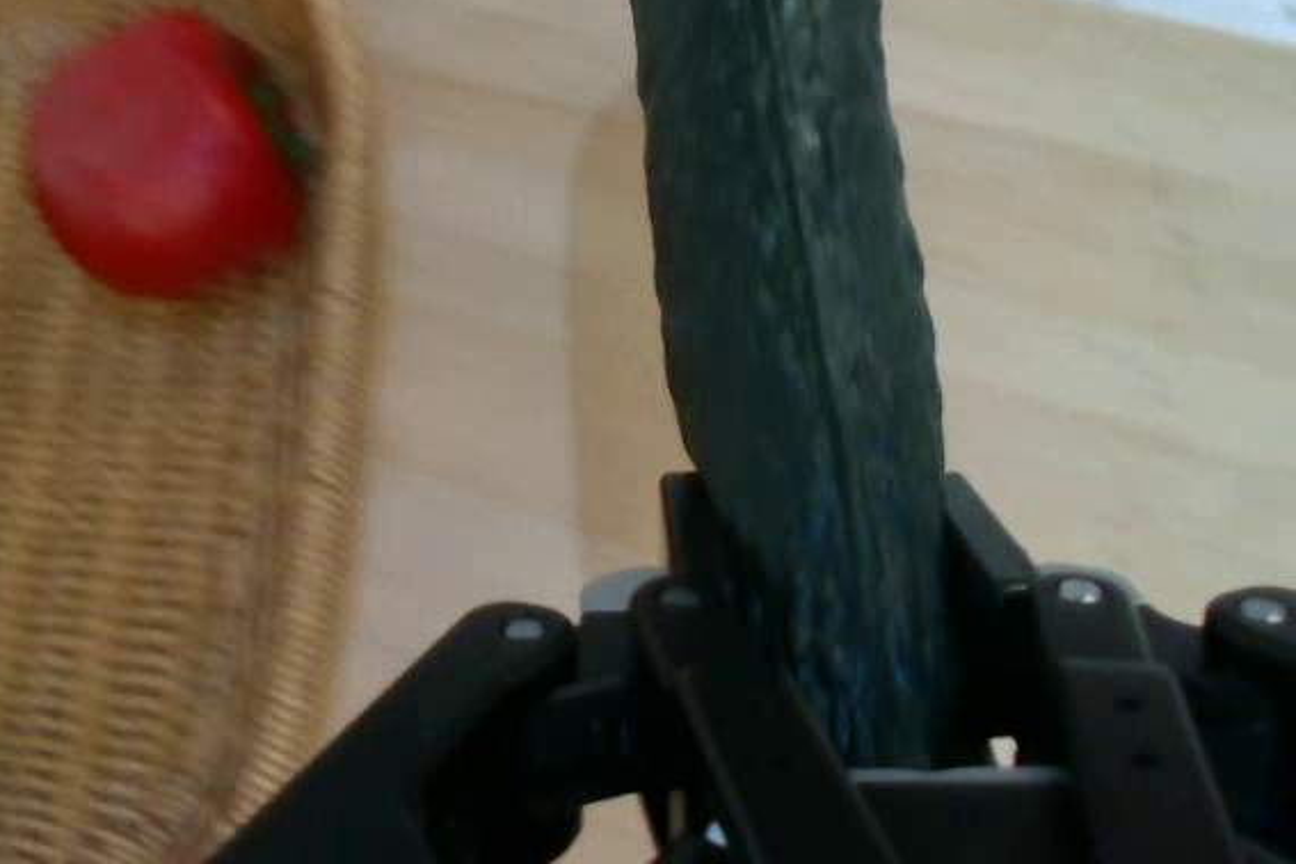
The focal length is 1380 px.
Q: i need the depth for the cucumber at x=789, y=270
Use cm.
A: 15.4 cm, roughly.
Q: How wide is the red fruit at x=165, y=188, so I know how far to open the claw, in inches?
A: The red fruit at x=165, y=188: about 2.6 in.
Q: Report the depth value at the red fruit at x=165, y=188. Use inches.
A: That's 13.5 in.
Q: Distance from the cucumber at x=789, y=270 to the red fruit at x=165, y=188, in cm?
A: Roughly 22.8 cm.
